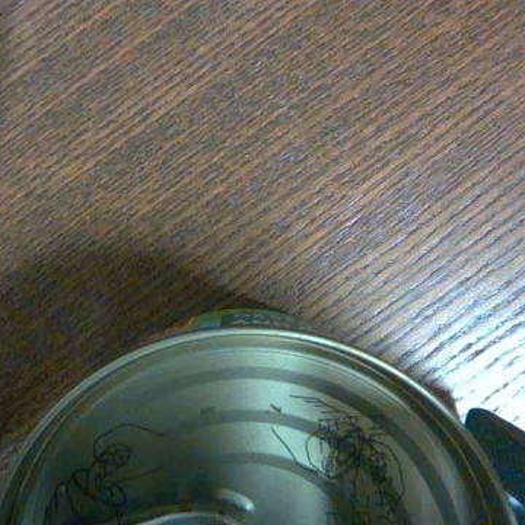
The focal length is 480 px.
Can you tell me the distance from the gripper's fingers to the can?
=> 0.029 m.
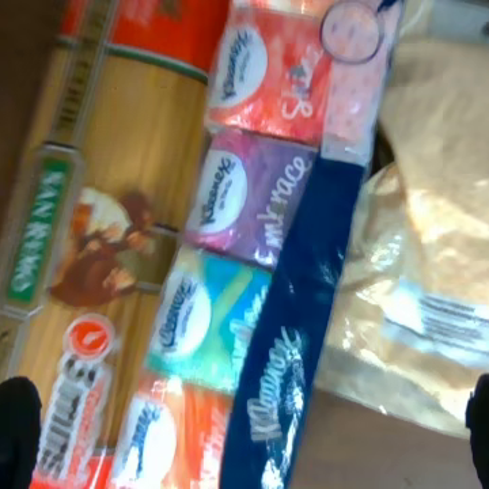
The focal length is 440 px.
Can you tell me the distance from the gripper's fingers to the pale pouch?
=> 0.165 m.
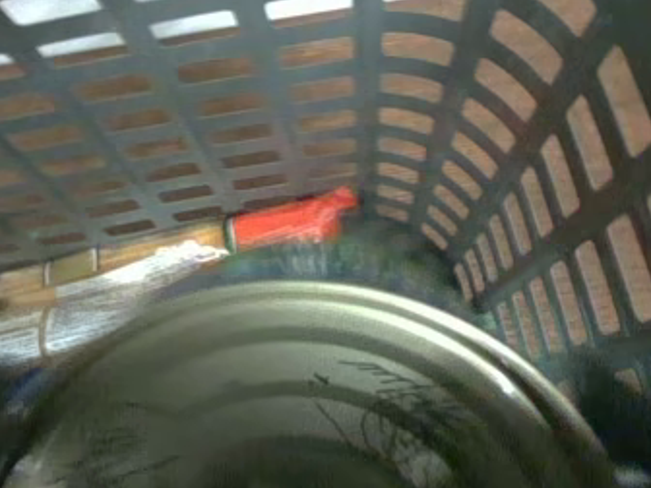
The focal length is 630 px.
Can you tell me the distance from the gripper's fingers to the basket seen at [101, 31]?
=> 0.134 m.
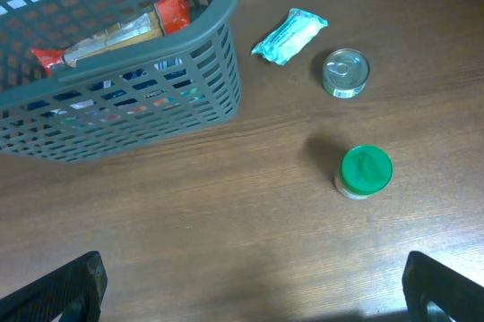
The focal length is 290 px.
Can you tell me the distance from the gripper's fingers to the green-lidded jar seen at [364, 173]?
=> 0.322 m.
